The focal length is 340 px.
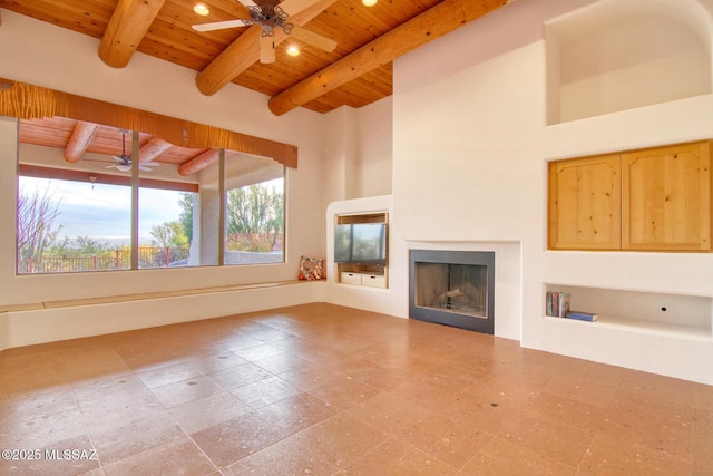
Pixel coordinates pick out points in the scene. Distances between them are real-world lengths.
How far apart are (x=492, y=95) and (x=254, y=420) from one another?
3809 millimetres

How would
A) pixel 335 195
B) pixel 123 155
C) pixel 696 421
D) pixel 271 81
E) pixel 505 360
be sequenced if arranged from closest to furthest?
pixel 696 421 → pixel 505 360 → pixel 123 155 → pixel 271 81 → pixel 335 195

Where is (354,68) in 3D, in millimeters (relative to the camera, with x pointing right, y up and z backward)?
(-23, 2309, -4602)

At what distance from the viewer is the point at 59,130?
4109mm

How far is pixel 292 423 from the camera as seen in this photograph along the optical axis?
6.77 feet

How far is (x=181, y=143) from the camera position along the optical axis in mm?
4852

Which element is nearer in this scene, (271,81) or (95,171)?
(95,171)

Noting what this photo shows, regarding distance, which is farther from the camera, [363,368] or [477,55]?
[477,55]

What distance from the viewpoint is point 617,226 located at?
10.1 feet

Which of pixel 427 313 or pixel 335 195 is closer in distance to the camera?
pixel 427 313

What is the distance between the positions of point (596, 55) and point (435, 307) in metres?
3.47

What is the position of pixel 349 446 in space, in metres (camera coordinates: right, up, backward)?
(-0.04, -1.13, -1.83)

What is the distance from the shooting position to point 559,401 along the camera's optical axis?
2346 mm

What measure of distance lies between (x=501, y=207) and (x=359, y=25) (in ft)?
8.93

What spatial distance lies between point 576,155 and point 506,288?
1574mm

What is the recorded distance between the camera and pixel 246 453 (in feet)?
5.82

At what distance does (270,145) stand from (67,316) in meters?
3.68

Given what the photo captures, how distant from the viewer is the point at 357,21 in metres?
3.96

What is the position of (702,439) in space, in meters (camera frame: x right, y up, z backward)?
(1.95, -1.14, -1.90)

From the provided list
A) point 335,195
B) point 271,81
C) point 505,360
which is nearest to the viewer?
point 505,360

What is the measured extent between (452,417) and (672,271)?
2257 millimetres

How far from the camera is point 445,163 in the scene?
4137mm

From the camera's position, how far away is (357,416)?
2139 mm
